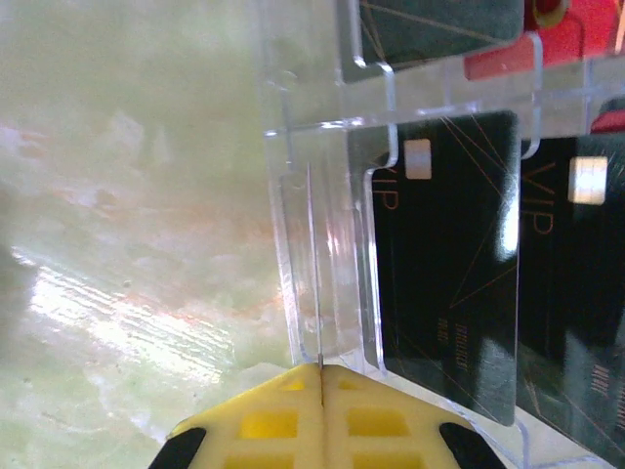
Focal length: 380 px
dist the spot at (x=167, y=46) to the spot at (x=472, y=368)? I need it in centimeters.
14.6 centimetres
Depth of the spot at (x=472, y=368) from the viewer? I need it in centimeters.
11.2 centimetres
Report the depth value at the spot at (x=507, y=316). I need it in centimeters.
10.3 centimetres
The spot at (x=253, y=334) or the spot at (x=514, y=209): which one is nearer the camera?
The spot at (x=514, y=209)
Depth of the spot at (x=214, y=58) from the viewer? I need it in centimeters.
13.6 centimetres
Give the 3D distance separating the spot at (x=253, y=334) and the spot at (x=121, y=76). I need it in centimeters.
11.0 centimetres
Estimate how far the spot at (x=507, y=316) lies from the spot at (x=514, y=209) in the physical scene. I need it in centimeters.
2.9 centimetres
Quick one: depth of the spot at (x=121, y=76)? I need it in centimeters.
13.1 centimetres
